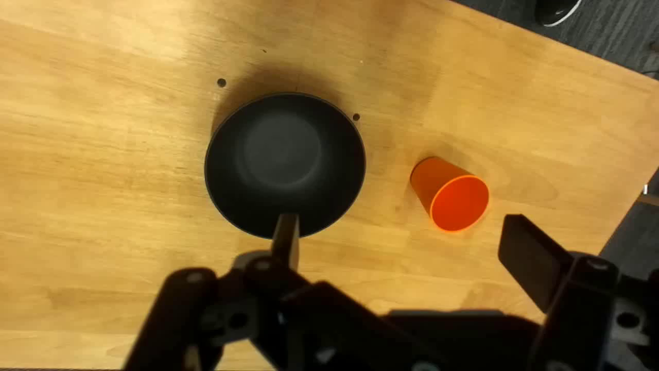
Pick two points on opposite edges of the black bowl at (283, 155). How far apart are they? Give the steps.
Real span ≈ 17.6 cm
Edge pixels: (204, 170), (365, 160)
Span in pixels = √((365 − 204)² + (170 − 160)²) = 161 px
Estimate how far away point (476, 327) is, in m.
0.09
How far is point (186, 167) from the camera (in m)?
0.45
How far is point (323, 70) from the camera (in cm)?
43.2
